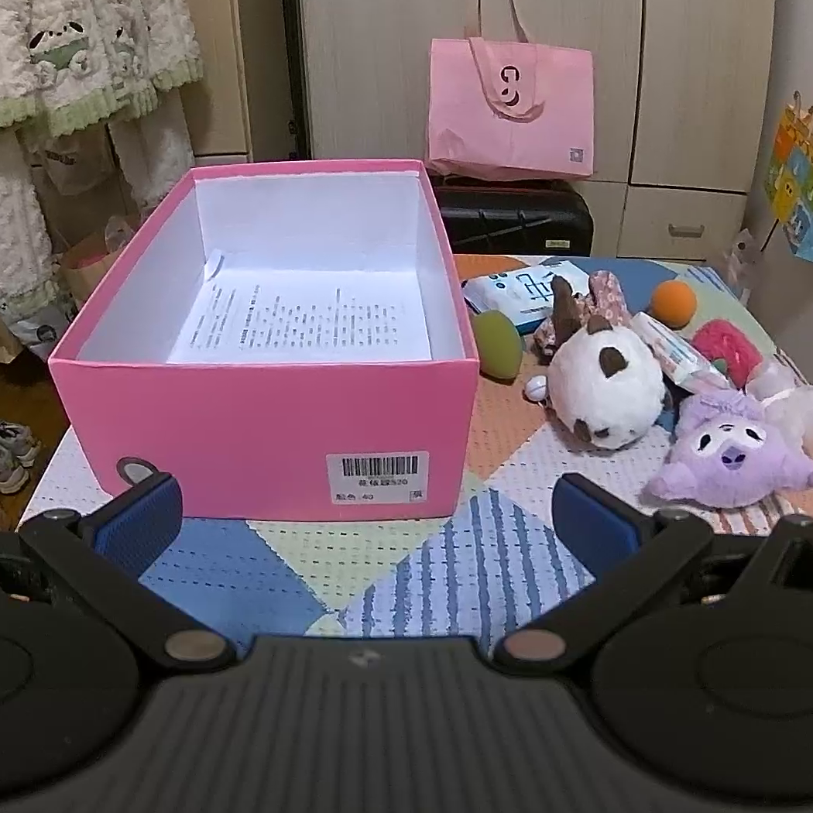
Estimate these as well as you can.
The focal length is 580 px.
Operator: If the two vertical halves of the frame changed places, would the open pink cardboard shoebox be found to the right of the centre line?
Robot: Yes.
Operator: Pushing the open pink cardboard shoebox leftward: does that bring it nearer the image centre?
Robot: No.
